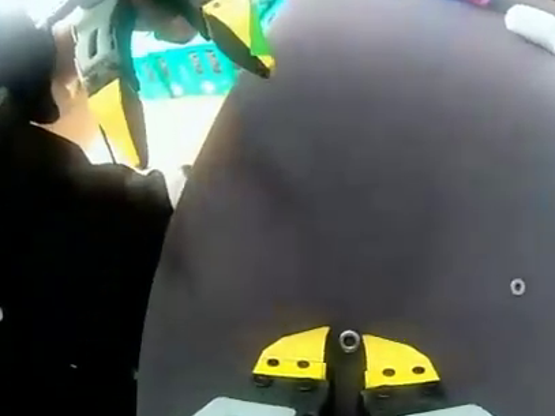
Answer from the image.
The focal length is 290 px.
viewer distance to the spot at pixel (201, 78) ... 121.9cm.
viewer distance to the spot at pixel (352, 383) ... 11.0cm.
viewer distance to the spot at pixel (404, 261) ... 12.7cm.
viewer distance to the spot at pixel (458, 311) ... 11.0cm.
